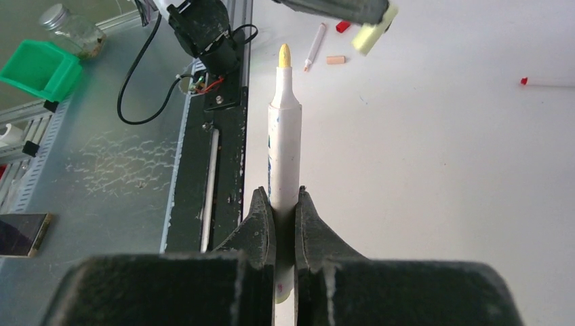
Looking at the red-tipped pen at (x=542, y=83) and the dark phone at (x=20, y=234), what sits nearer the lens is the red-tipped pen.
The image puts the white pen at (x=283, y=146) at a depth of 0.104 m.
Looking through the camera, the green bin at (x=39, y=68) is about 0.741 m away.
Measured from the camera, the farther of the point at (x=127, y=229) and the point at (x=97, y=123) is the point at (x=97, y=123).
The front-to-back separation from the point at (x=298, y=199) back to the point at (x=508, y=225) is 0.194 m.
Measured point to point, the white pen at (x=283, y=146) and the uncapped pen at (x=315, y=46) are 0.467 m apart.
